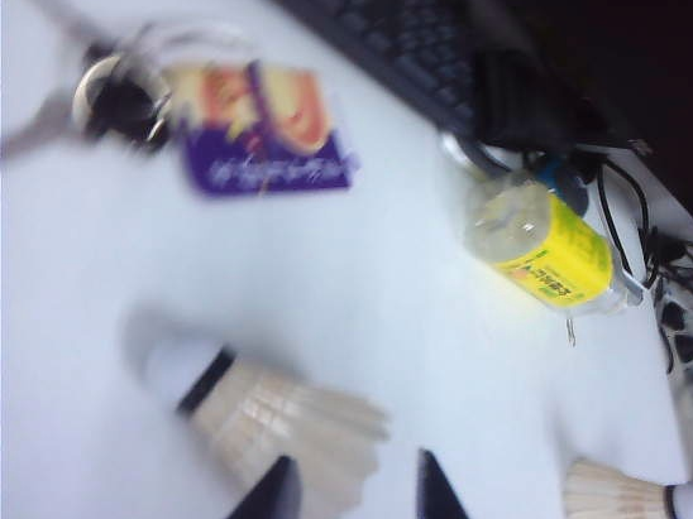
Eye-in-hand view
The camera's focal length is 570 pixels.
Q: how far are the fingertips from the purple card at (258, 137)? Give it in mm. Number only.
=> 211
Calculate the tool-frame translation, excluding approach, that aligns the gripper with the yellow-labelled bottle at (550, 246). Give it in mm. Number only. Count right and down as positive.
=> (95, 106)
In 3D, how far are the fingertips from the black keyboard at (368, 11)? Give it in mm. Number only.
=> 301
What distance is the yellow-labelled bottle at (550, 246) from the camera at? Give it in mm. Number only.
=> 375
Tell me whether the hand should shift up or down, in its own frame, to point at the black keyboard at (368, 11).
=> up
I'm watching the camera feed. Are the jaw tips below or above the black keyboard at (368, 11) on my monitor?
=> below
